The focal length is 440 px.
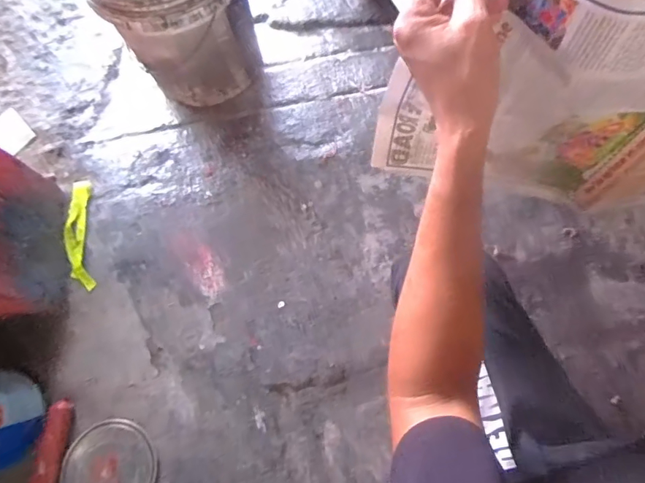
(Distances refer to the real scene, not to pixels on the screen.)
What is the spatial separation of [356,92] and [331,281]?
1.423ft

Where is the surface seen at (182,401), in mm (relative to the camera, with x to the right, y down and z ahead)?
(-242, 279, 782)

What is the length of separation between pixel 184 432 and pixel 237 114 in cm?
63.0

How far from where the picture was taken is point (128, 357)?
801 mm

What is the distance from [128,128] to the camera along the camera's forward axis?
960 millimetres

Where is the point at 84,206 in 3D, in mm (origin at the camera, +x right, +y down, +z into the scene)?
(-469, -70, 883)

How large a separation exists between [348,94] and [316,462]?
0.74 metres

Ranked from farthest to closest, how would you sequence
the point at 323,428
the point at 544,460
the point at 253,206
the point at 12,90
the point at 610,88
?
the point at 12,90 > the point at 253,206 > the point at 323,428 > the point at 544,460 > the point at 610,88

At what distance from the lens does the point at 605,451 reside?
1.597 ft

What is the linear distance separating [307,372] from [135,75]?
75.7 centimetres

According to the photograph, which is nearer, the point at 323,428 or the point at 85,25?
the point at 323,428

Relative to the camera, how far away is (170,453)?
0.75 metres

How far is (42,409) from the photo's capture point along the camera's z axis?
771 millimetres

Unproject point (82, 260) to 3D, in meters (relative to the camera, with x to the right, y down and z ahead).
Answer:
(-0.449, 0.034, 0.841)

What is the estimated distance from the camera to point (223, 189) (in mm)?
892

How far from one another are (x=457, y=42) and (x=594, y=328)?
0.69 metres

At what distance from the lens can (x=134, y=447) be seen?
73.5 cm

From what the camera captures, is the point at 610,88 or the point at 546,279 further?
the point at 546,279

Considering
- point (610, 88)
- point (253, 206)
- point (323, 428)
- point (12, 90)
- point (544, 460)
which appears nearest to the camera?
point (610, 88)

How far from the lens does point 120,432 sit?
740 mm

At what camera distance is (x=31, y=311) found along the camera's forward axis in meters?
0.77

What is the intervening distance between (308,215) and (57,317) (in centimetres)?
49.0
